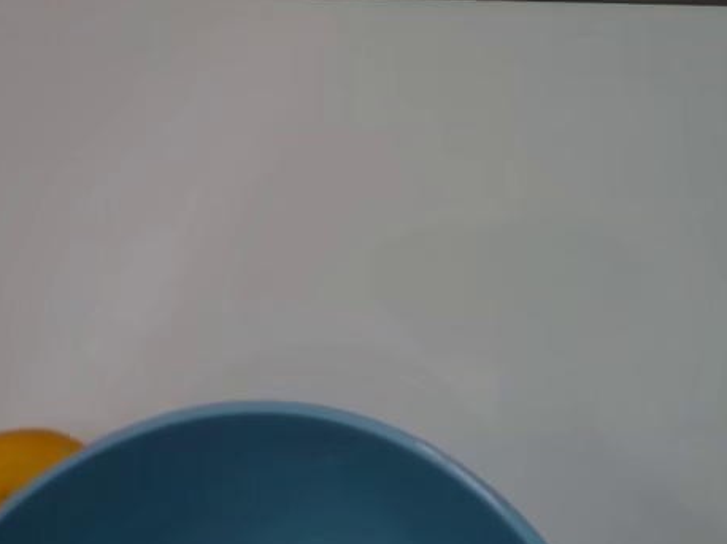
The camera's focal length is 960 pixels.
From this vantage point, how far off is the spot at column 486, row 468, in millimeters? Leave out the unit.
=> 332
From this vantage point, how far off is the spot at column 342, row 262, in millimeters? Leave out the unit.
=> 402
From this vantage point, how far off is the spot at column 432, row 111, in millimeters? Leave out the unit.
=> 455
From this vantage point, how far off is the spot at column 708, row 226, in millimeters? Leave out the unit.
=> 382
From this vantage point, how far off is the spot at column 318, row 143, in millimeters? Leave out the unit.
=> 455
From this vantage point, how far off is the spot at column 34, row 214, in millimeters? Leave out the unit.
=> 458
